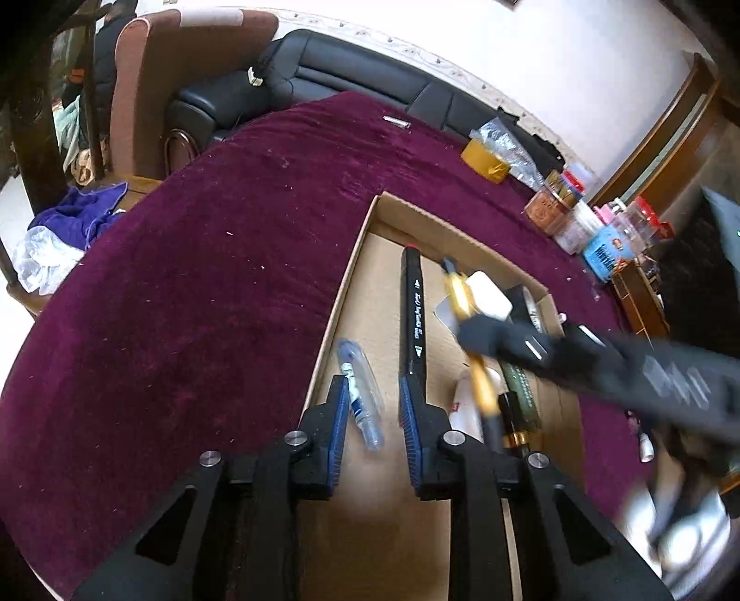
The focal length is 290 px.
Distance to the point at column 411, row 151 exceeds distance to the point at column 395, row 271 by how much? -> 17.3 cm
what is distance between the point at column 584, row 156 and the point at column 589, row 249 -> 147.6 cm
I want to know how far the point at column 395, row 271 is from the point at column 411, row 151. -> 28.3 cm
